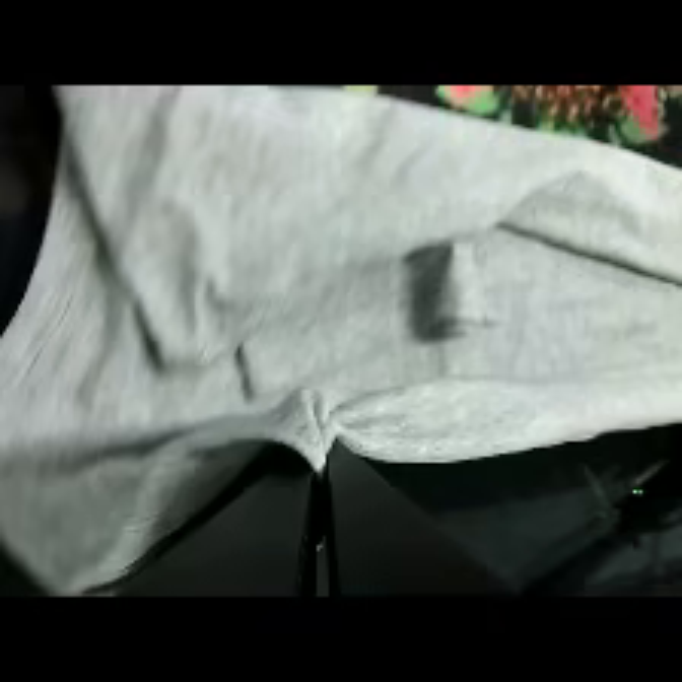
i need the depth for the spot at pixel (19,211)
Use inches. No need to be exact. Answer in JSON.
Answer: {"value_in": 11}
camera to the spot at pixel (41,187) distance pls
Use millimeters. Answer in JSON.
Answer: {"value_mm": 271}
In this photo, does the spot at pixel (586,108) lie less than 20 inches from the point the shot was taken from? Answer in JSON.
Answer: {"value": true}
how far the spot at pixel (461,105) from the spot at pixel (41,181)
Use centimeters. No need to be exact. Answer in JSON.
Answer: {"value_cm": 22}
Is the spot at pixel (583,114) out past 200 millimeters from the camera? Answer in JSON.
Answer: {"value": true}
